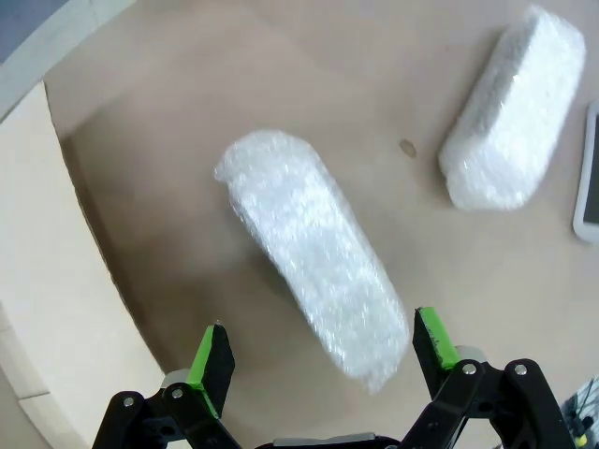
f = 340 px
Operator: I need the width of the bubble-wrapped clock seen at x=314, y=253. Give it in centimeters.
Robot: 5.3
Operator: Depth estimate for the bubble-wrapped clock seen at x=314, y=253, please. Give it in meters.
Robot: 0.194
